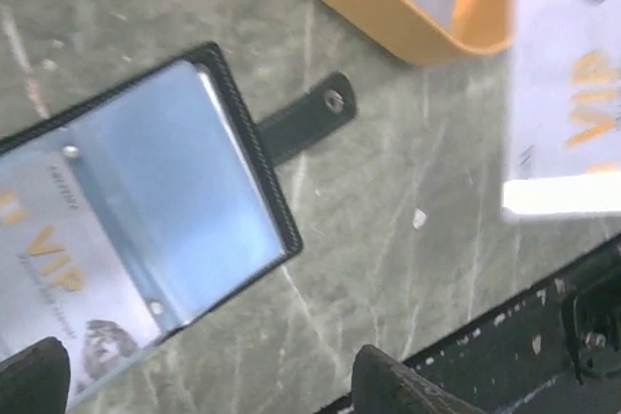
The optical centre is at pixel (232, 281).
the fingertips are the origin. camera axes are x right, y forward, z up. where is the white credit card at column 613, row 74, in millimeters?
=> (116, 18, 77)
